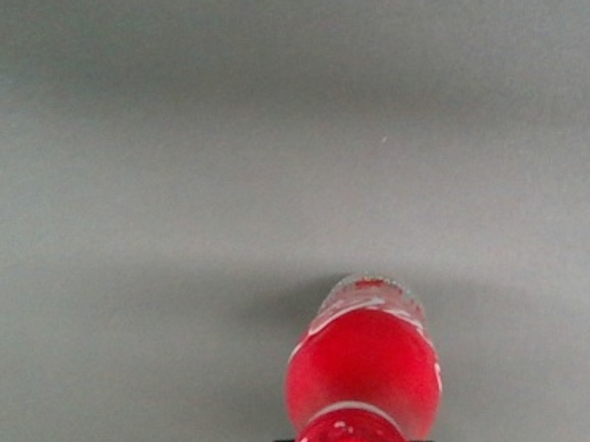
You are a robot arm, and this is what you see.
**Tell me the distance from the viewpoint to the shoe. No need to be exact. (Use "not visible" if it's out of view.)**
not visible

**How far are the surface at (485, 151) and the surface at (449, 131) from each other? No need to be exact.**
Approximately 2 centimetres.

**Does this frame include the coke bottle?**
Yes.

